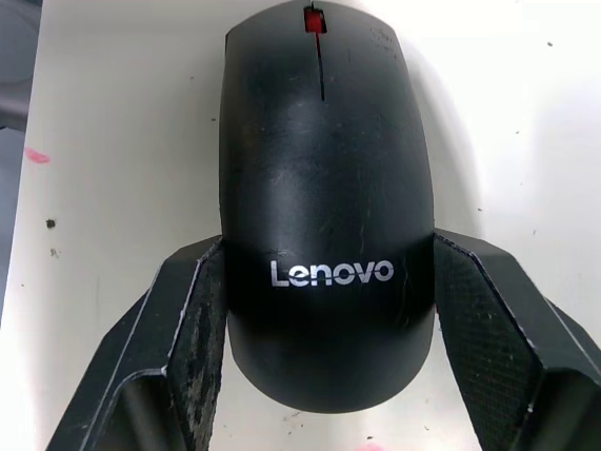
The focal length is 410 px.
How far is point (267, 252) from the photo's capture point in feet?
0.282

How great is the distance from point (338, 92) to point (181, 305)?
0.061m

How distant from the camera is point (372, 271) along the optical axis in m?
0.085

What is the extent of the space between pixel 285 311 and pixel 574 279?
0.366 ft

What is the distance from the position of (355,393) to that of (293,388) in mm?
14

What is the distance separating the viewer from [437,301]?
0.307ft

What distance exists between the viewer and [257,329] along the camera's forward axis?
8.9 centimetres

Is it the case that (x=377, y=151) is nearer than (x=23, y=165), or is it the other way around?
(x=377, y=151)

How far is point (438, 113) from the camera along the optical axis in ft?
0.482

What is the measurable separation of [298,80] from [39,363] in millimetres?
121

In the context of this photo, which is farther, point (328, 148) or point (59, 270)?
point (59, 270)

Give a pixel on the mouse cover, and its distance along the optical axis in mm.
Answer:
(321, 191), 87 mm

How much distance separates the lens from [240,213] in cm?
9.1

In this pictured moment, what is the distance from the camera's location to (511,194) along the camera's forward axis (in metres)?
0.144

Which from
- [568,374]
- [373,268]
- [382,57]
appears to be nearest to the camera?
[568,374]

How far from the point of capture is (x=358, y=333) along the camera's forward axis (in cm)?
8.5

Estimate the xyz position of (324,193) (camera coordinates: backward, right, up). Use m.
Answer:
(-0.087, 0.005, 0.007)

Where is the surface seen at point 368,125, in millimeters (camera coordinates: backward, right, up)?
(-95, 16, 23)
